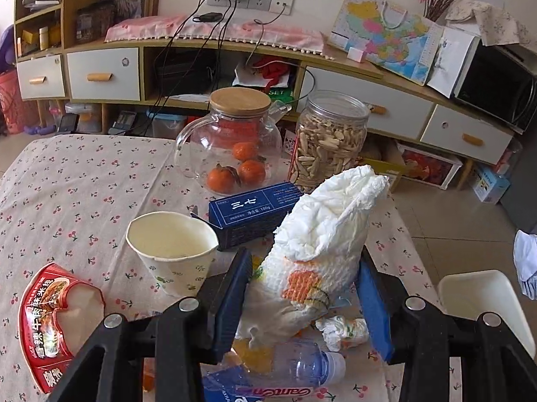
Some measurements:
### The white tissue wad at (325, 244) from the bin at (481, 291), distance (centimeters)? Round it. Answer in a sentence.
The real-world distance between the white tissue wad at (325, 244) and the bin at (481, 291) is approximately 55 cm.

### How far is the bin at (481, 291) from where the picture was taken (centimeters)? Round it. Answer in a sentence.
Measured from the camera, the bin at (481, 291) is 45 cm away.

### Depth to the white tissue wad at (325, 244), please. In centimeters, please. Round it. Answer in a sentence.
The distance from the camera to the white tissue wad at (325, 244) is 10 cm.

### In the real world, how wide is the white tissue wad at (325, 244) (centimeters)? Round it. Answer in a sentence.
The span of the white tissue wad at (325, 244) from edge to edge is 4 cm.

